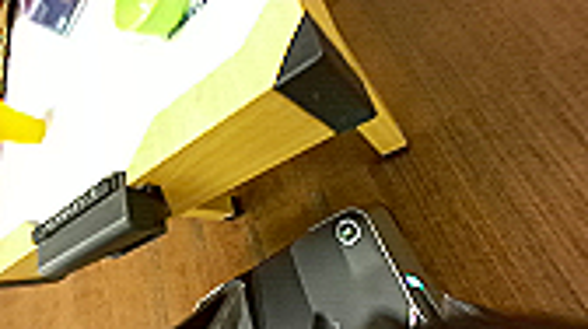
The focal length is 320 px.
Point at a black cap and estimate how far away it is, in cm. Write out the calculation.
Location: (320, 75)
Edge pixels: (296, 100), (342, 63)
Size in the image = √((342 − 296)² + (100 − 63)²) = 59 px
True size ≈ 5.3 cm
Depth = focal length × true size / size in the image = 320 × 5.3 / 59 = 28.7 cm
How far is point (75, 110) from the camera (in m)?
0.506
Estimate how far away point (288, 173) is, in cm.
119.1
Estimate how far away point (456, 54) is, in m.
0.942
